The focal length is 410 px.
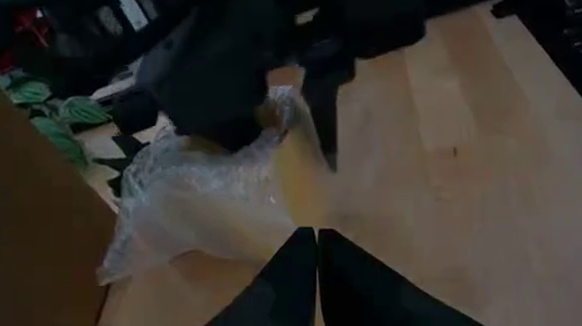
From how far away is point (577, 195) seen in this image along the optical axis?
25.6cm

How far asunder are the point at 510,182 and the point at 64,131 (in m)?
0.516

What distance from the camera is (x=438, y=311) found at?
63 millimetres

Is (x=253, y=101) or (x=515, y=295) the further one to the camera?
(x=515, y=295)

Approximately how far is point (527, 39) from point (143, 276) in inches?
16.81

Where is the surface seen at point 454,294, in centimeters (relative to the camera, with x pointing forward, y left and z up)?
(23.7, -9.5, -7.7)

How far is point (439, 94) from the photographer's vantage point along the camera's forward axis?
15.34 inches

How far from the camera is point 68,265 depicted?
0.314 meters

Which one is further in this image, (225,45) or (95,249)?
(95,249)

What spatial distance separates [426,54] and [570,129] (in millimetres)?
191

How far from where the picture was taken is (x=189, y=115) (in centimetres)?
18.3

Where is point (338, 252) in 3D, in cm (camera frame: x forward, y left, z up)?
(8.8, -1.0, -2.0)

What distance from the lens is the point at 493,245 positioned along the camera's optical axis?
25.1 cm

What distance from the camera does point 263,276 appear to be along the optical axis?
7.5 centimetres

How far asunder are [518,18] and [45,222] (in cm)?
49.3

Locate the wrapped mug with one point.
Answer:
(292,177)

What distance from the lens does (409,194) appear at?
1.011 feet

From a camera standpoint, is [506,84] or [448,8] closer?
[506,84]
